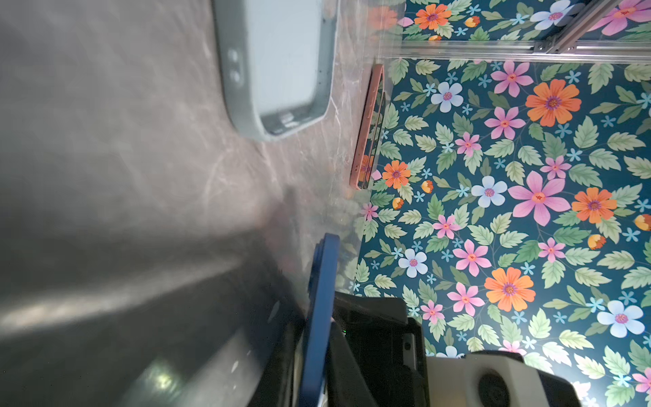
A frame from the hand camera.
Please identify which of the spot at column 357, row 269 and the spot at column 198, row 327 is nearest the camera.
a: the spot at column 357, row 269
b: the spot at column 198, row 327
-> b
distance from camera to the spot at column 443, row 23?
a: 335 mm
b: 612 mm
c: 1118 mm
d: 2042 mm
-> b
Is the spot at column 206, row 111 more distant from the camera than 100 mm?
a: Yes
b: No
-> b
What's the distance from my viewpoint to the spot at column 582, row 173?
a: 967 mm
b: 606 mm
-> b
What is the depth value of the spot at column 477, row 88?
a: 678 mm
b: 341 mm
c: 1349 mm
-> a
I'd like the distance from the camera to the spot at column 555, row 96.
a: 1253 mm
b: 621 mm
-> b
